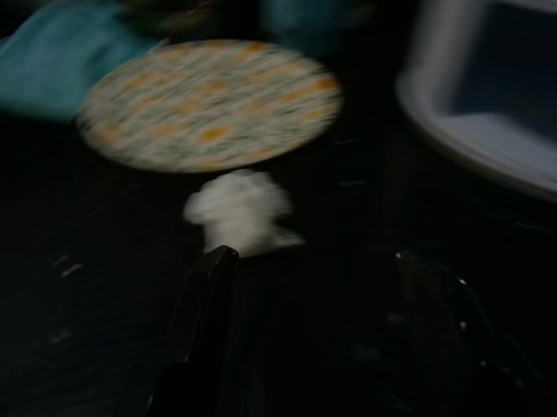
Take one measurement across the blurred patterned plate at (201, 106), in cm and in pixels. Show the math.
Real span: about 21.8 cm
Endpoints: (78, 118), (341, 94)
Span in the image = sqrt((341 - 78)^2 + (118 - 94)^2) = 264 px
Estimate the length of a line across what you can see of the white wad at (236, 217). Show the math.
Real span: about 5.3 cm
Endpoints: (203, 230), (290, 199)
Span in the image = sqrt((290 - 203)^2 + (230 - 199)^2) = 92 px
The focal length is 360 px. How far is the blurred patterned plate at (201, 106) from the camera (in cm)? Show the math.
Distance from the camera = focal length * real span / span in the image = 360 * 21.8 / 264 = 29.7 cm
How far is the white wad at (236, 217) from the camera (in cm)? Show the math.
Distance from the camera = focal length * real span / span in the image = 360 * 5.3 / 92 = 20.7 cm
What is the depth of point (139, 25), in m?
0.371
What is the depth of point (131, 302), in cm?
16.8
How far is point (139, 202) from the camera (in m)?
0.215
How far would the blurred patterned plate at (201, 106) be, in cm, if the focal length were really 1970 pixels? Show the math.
Distance from the camera = focal length * real span / span in the image = 1970 * 21.8 / 264 = 162.7 cm
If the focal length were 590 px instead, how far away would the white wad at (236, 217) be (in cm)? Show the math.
Distance from the camera = focal length * real span / span in the image = 590 * 5.3 / 92 = 34.0 cm
